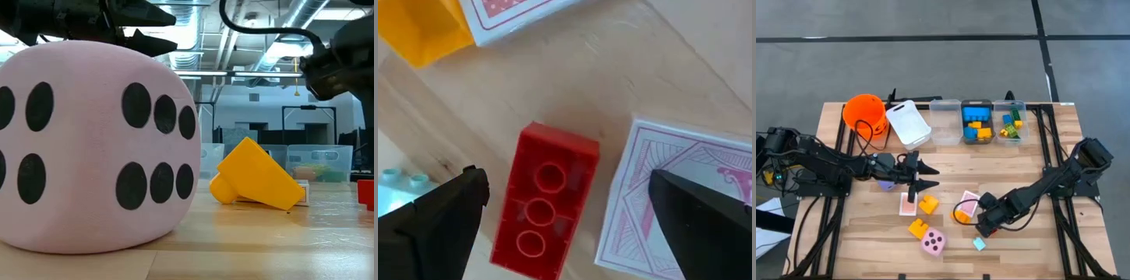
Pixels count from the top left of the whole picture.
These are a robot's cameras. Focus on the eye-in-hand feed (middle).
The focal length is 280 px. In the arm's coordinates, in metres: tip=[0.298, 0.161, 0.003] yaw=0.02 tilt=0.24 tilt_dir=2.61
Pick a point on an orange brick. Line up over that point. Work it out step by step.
Orange brick: pixel (414, 11)
Going straight down, the gripper lands at: (569, 179)
Error right in the image ≈ -0.069 m
Error up in the image ≈ 0.065 m
Image right, in the arm's axes = (cos(yaw), sin(yaw)) = (cos(0.02), sin(0.02)) = (1.000, 0.020)
Image up, in the arm's axes = (-sin(yaw), cos(yaw)) = (-0.020, 1.000)
Move = error right × image right + error up × image up = -0.069 × (1.000, 0.020) + 0.065 × (-0.020, 1.000) = (-0.070, 0.064) m
New position = tip + move = (0.298, 0.161) + (-0.070, 0.064) = (0.228, 0.225) m
Distance to move = √((-0.070)² + 0.064²) = 0.095 m
Lined up to begin with (within 0.02 m)? 0.095 ≥ 0.02, so no
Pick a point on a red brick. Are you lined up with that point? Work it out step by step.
Red brick: pixel (545, 204)
Going straight down, the gripper lands at: (569, 179)
Error right in the image ≈ -0.010 m
Error up in the image ≈ -0.013 m
Image right, in the arm's axes = (cos(yaw), sin(yaw)) = (cos(0.02), sin(0.02)) = (1.000, 0.020)
Image up, in the arm's axes = (-sin(yaw), cos(yaw)) = (-0.020, 1.000)
Move = error right × image right + error up × image up = -0.010 × (1.000, 0.020) + (-0.013) × (-0.020, 1.000) = (-0.010, -0.013) m
New position = tip + move = (0.298, 0.161) + (-0.010, -0.013) = (0.288, 0.148) m
Distance to move = √((-0.010)² + (-0.013)²) = 0.016 m
Lined up (within 0.02 m)? 0.016 < 0.02, so yes
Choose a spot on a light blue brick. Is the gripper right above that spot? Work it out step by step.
Light blue brick: pixel (396, 195)
Going straight down, the gripper lands at: (569, 179)
Error right in the image ≈ -0.084 m
Error up in the image ≈ -0.018 m
Image right, in the arm's axes = (cos(yaw), sin(yaw)) = (cos(0.02), sin(0.02)) = (1.000, 0.020)
Image up, in the arm's axes = (-sin(yaw), cos(yaw)) = (-0.020, 1.000)
Move = error right × image right + error up × image up = -0.084 × (1.000, 0.020) + (-0.018) × (-0.020, 1.000) = (-0.084, -0.020) m
New position = tip + move = (0.298, 0.161) + (-0.084, -0.020) = (0.214, 0.141) m
Distance to move = √((-0.084)² + (-0.020)²) = 0.086 m
Lined up (within 0.02 m)? 0.086 ≥ 0.02, so no
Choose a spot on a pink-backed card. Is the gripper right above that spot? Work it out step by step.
Pink-backed card: pixel (745, 178)
Going straight down, the gripper lands at: (569, 179)
Error right in the image ≈ 0.070 m
Error up in the image ≈ -0.001 m
Image right, in the arm's axes = (cos(yaw), sin(yaw)) = (cos(0.02), sin(0.02)) = (1.000, 0.020)
Image up, in the arm's axes = (-sin(yaw), cos(yaw)) = (-0.020, 1.000)
Move = error right × image right + error up × image up = 0.070 × (1.000, 0.020) + (-0.001) × (-0.020, 1.000) = (0.070, 0.000) m
New position = tip + move = (0.298, 0.161) + (0.070, 0.000) = (0.368, 0.161) m
Distance to move = √(0.070² + 0.000²) = 0.070 m
Lined up (within 0.02 m)? 0.070 ≥ 0.02, so no
